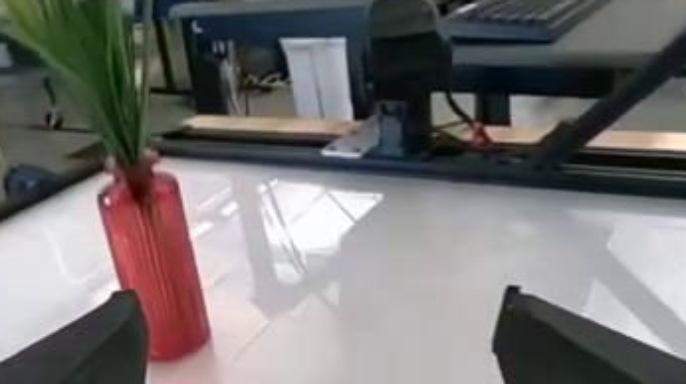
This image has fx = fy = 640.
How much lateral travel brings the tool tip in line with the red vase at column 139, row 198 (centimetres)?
8.8 to the left
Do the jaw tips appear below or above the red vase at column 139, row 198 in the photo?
below
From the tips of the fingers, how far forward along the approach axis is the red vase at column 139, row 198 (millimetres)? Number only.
267
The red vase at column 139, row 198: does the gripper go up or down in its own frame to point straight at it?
down
